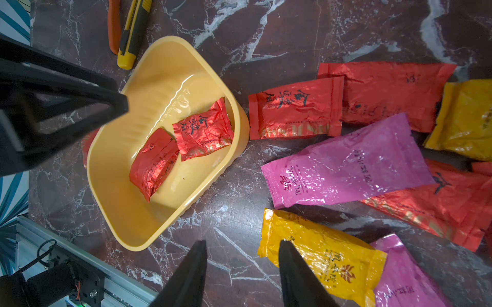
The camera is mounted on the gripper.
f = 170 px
The yellow-and-black utility knife @ [132, 35] is at a depth of 28.6 cm.
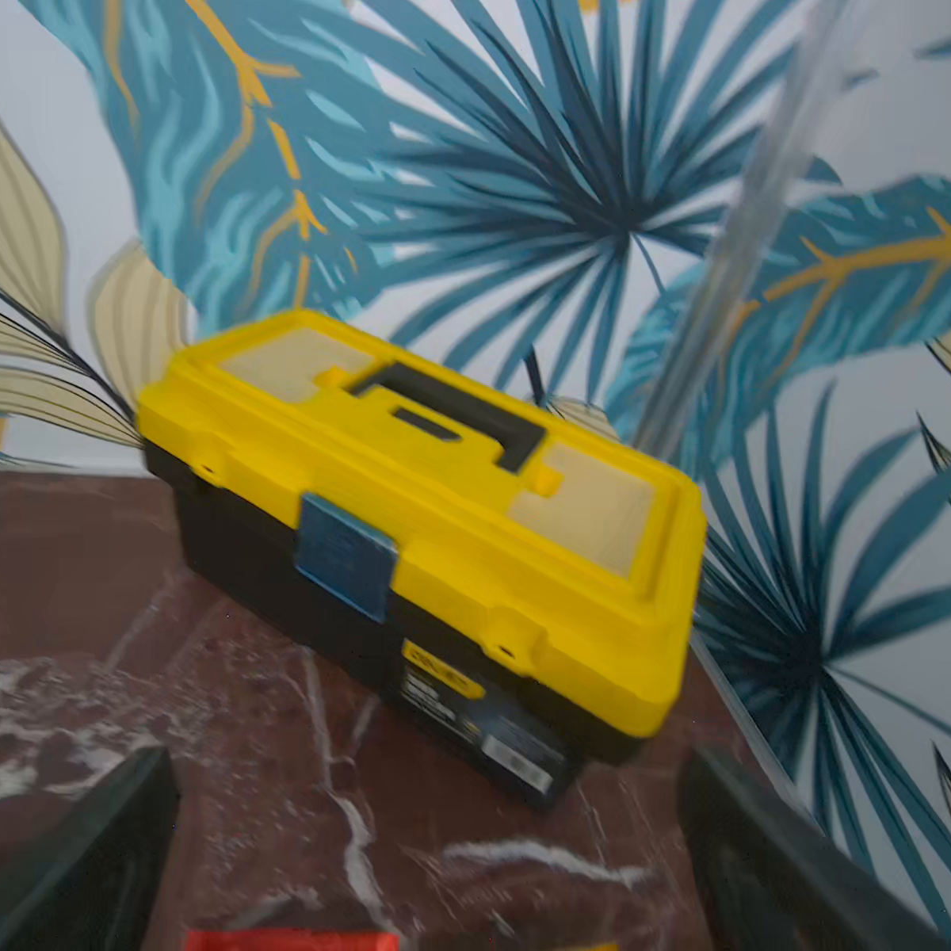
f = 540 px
The yellow-and-black toolbox @ [467, 546] is at a depth of 27.3 cm.
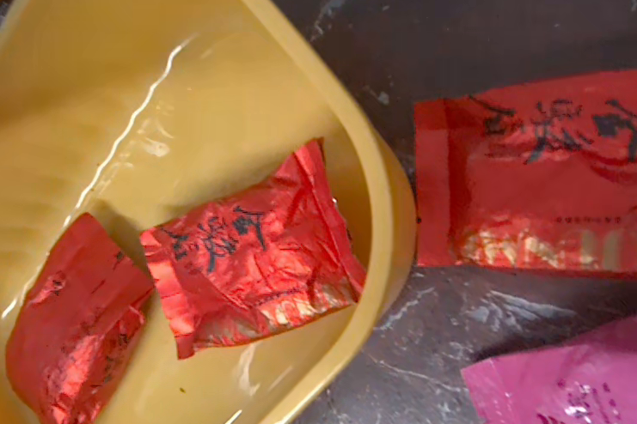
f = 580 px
The red tea bag @ [252, 263] is at a depth of 20.7 cm.
